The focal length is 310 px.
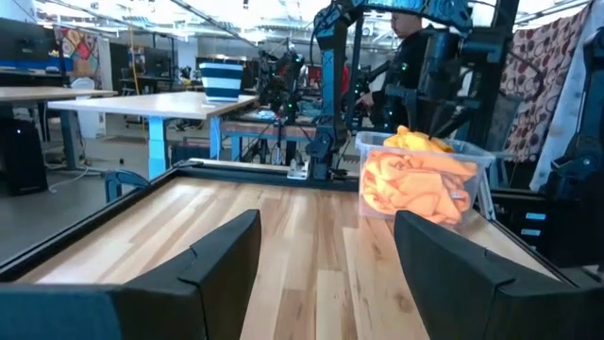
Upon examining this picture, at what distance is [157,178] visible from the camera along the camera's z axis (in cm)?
70.4

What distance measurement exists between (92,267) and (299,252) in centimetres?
28.3

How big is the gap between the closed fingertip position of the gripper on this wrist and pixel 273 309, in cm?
28.3

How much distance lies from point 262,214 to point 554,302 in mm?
566

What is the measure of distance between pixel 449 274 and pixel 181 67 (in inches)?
203.53

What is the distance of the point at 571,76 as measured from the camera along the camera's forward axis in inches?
87.65

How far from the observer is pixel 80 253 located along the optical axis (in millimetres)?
426

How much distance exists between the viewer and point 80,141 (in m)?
3.503

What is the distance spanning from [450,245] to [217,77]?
2377 mm

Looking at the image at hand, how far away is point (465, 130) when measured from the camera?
0.748 m

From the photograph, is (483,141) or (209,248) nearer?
(209,248)

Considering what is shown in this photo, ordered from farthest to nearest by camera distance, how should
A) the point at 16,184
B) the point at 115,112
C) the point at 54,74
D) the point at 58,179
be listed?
1. the point at 54,74
2. the point at 58,179
3. the point at 16,184
4. the point at 115,112

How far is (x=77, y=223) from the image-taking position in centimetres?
47.3

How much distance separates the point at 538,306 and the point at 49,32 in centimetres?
520.8

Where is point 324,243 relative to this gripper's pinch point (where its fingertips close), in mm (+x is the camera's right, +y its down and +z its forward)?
(23, 97, 397)

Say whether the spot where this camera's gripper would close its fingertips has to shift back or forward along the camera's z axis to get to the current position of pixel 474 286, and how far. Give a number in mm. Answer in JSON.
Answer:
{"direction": "back", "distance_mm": 45}

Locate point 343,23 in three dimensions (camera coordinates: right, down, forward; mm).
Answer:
(89, -333, 679)

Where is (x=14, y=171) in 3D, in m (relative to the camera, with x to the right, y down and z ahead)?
(-2.529, -0.011, 2.646)

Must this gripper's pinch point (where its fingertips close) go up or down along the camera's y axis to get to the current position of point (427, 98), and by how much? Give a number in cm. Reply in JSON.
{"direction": "up", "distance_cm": 16.3}

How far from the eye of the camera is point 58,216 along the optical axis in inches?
92.26

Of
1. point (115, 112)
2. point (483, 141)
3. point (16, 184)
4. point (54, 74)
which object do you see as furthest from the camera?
point (54, 74)

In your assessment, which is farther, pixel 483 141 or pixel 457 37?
pixel 483 141

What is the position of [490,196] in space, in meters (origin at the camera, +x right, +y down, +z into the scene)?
(0.413, 0.054, 0.674)

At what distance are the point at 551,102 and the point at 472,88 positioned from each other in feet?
7.898

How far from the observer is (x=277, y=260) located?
0.450 meters

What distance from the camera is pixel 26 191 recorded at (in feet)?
8.988

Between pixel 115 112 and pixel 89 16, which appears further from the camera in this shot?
pixel 89 16
